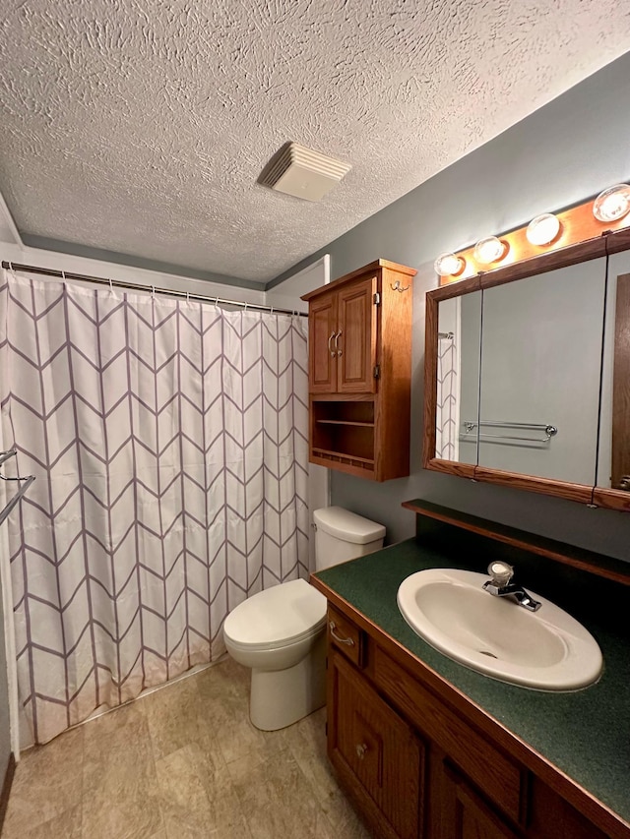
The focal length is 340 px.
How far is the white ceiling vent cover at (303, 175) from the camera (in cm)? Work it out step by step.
Edges: (256, 182), (350, 166)
Physical size: about 37.7 cm
Size in pixels = sqrt((350 - 256)^2 + (182 - 166)^2) = 95 px
Depth = focal length * physical size / size in pixels = 340 * 37.7 / 95 = 134.9 cm
